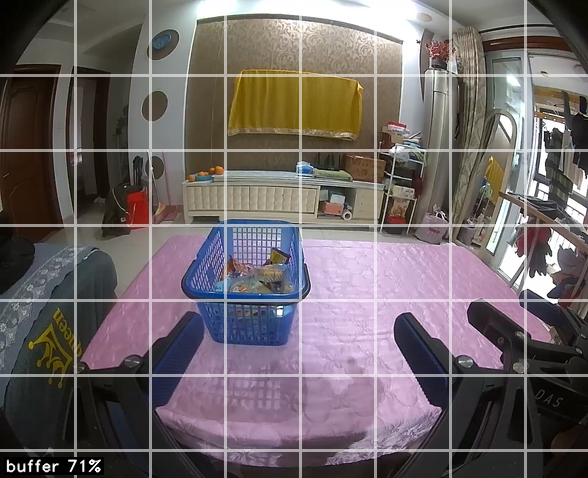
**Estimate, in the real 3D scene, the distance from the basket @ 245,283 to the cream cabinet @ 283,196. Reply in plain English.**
Roughly 4.7 ft.

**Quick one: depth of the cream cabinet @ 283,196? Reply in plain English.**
The depth is 5.7 ft.

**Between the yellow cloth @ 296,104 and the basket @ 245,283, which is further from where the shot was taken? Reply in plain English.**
I'd go with the yellow cloth.

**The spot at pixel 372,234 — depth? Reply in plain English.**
It's roughly 6.1 ft from the lens.

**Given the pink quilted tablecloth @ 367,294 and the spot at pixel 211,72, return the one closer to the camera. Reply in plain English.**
Pretty sure it's the pink quilted tablecloth @ 367,294.

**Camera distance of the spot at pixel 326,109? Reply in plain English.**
Close to 5.5 ft.

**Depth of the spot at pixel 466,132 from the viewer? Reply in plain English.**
Its depth is about 4.7 ft.

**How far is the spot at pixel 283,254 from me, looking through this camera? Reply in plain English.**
Approximately 1.6 ft.

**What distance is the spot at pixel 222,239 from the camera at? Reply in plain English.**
I'd estimate 1.5 ft.

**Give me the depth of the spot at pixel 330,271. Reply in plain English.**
Estimated at 1.8 ft.

